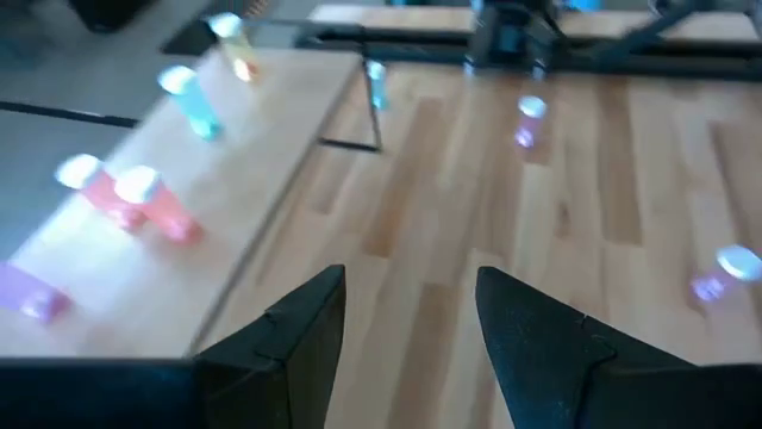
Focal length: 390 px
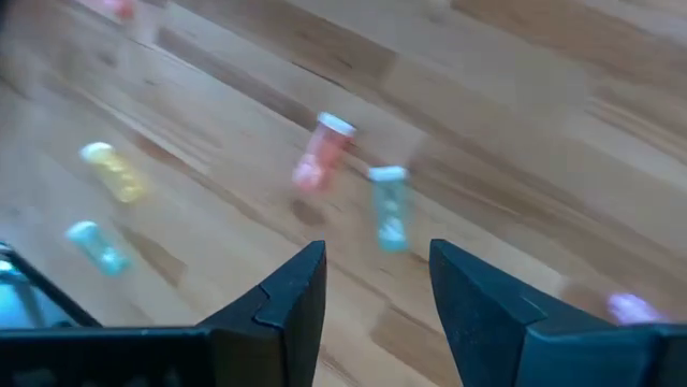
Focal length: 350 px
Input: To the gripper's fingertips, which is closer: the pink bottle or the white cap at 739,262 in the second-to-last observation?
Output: the pink bottle
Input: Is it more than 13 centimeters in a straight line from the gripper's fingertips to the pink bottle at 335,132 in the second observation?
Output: yes
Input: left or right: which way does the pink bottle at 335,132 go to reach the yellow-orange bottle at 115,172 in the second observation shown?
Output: left
